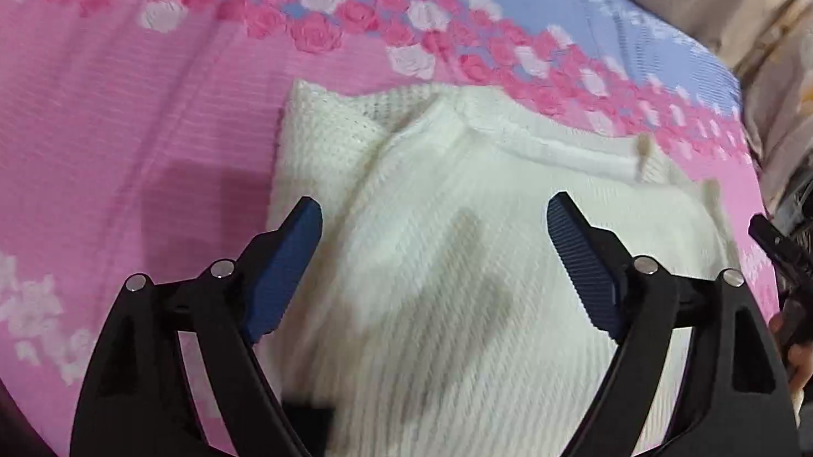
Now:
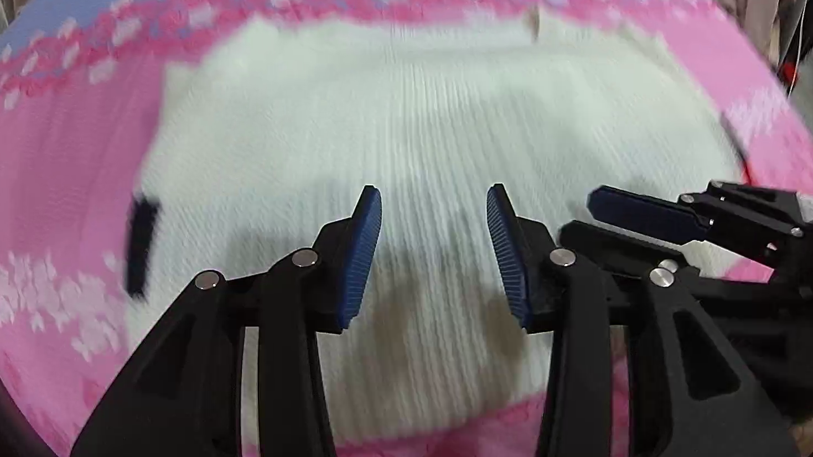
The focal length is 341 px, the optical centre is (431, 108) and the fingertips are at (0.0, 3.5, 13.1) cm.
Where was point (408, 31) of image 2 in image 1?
[550, 124]
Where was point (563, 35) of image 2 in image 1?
[658, 171]
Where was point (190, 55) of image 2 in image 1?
[302, 52]
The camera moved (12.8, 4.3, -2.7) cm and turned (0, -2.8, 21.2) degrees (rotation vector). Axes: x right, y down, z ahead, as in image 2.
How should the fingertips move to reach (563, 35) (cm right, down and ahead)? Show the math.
Same point in image 1: (658, 171)
Lens distortion: too large to triangulate
Estimated depth ~ 30.0 cm
Right of the camera ~ 12.4 cm
Down from the camera ~ -6.8 cm
From the fingertips = (right, down, depth) - fingertips = (12.4, -6.8, 30.0) - (0.0, 3.5, 13.1) = (12.4, -10.3, 16.9) cm
Between the fingers? no
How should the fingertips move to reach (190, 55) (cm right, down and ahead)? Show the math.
Same point in image 1: (302, 52)
Lens distortion: too large to triangulate
Estimated depth ~ 23.6 cm
Right of the camera ~ -20.6 cm
Down from the camera ~ -4.5 cm
From the fingertips = (right, down, depth) - fingertips = (-20.6, -4.5, 23.6) - (0.0, 3.5, 13.1) = (-20.6, -8.0, 10.5) cm
Between the fingers? no
